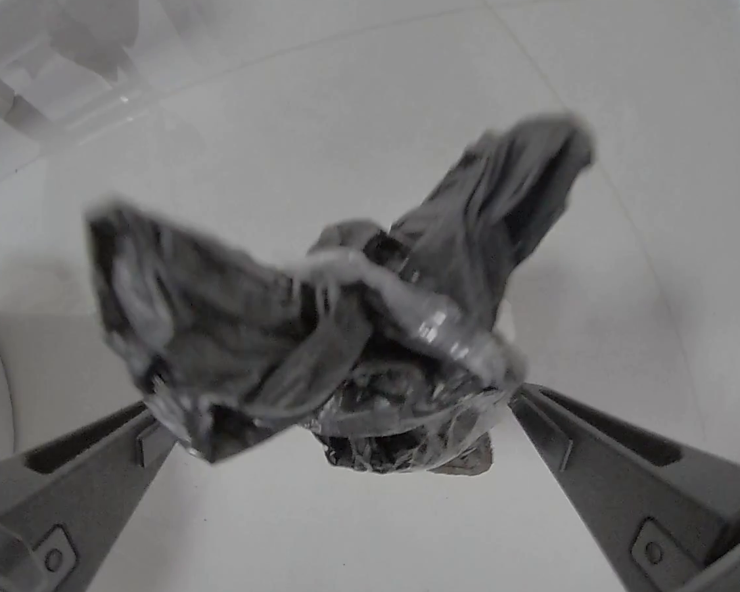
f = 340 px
Work out whether the surface at (570, 448) or the surface at (152, 17) is the more distant one. Reply in plain English.
The surface at (152, 17) is further away.
Depth of the surface at (114, 62) from the viewer (cm)? Reply in plain English.
About 22.4 cm from the camera.
Estimate depth: the surface at (263, 211). In cm, please. Reply in plain English.
21.4 cm.
What depth would a depth sensor at the camera report for the surface at (448, 525) (cm)? Reply in plain English.
Maybe 19.8 cm.
What's the distance between the surface at (114, 62) and the surface at (570, 448) (cm)? Reply in plain English.
approx 41.5 cm
Estimate the camera's range to the surface at (628, 237). In cm, please. Reply in plain English.
Around 22.0 cm.
quick q: the surface at (465, 481) under 26 cm from the cam? Write 1 for yes and 0 for no.
1
